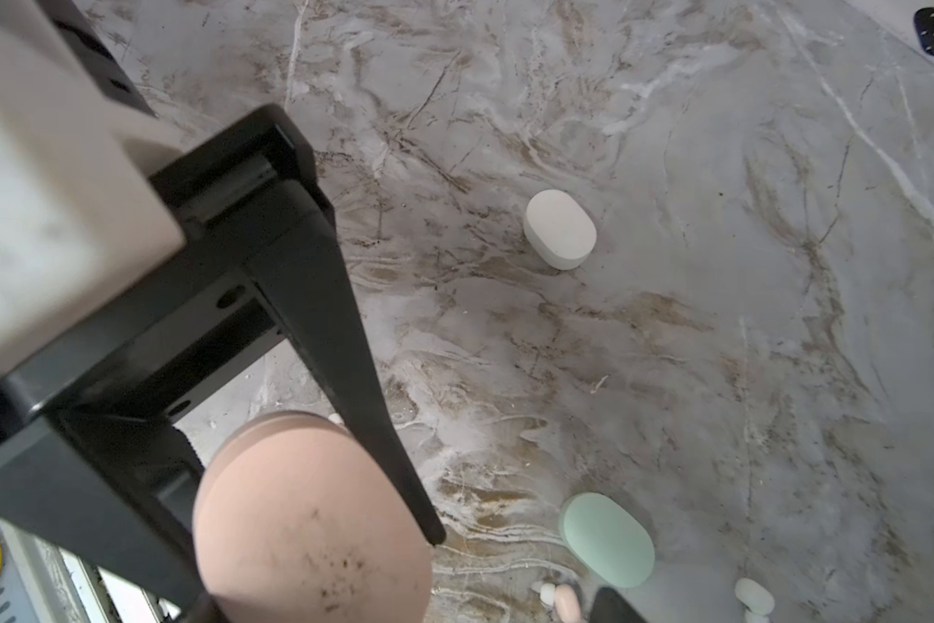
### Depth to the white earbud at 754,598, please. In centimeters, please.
29.4cm

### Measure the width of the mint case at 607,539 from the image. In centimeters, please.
4.2cm

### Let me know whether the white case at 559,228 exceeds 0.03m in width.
Yes

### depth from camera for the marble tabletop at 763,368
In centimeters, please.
34.1cm

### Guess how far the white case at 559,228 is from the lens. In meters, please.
0.356m

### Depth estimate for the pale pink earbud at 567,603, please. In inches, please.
11.7in

